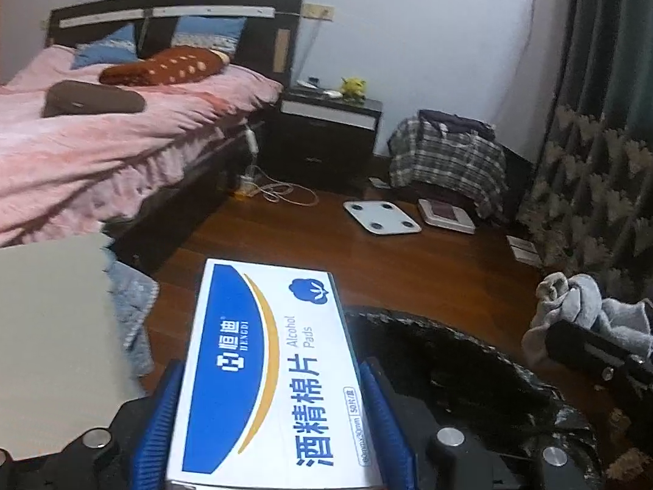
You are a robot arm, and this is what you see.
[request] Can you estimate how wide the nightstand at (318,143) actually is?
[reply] 0.532 meters
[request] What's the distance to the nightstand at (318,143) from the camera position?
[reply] 1.719 meters
